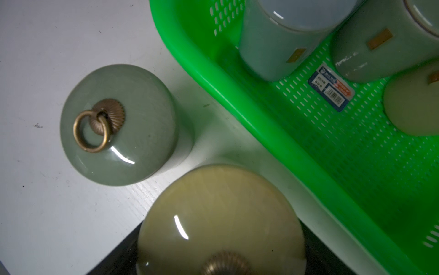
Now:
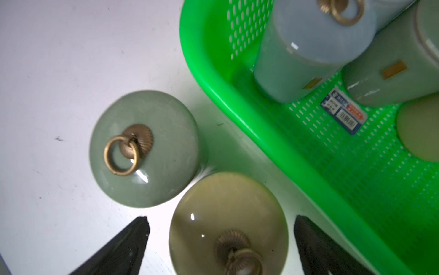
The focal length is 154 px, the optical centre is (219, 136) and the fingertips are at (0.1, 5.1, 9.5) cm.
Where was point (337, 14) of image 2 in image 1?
out of view
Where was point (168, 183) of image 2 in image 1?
[144, 159]
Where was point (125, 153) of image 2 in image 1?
[95, 129]
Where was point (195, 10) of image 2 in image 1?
out of view
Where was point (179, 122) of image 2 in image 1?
[153, 97]
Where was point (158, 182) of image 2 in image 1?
[133, 159]
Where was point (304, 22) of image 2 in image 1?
out of view
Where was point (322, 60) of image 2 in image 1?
[305, 26]
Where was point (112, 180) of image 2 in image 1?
[85, 158]
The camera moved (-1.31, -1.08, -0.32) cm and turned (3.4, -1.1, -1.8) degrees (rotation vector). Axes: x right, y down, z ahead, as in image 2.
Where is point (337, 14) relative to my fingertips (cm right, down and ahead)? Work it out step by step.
Same point in image 1: out of view, so can't triangulate
Depth by eye ≈ 10.4 cm
Right of the camera ≈ 8.0 cm
Down from the camera ≈ -7.7 cm
Offset = (right, down, depth) - fingertips = (8.0, -7.7, 10.4) - (0.1, 5.1, 9.5) = (7.9, -12.8, 0.9) cm
Would the fingertips close on that exact spot? no
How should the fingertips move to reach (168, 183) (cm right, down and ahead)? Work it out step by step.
Same point in image 1: (144, 159)
Lens distortion: small
With the camera's turn undone = (144, 159) rotated by (-3.4, 1.1, 1.8) degrees = (146, 166)
Shift in x = 146 - 168 = -22 px
Pixels from centre = 146 - 219 = -73 px
Depth = (focal length × move right - pixels from centre × move ahead) / shift = (154 × (-1.31) - (-73) × (-0.32)) / (-22) = (-201.74 - 23.36) / (-22) = -225.1 / (-22) = 10.2 cm
Right of the camera ≈ -3.4 cm
Down from the camera ≈ 2.9 cm
Offset = (right, down, depth) - fingertips = (-3.4, 2.9, 10.2) - (0.1, 5.1, 9.5) = (-3.5, -2.2, 0.7) cm
Would the fingertips close on that exact spot? no
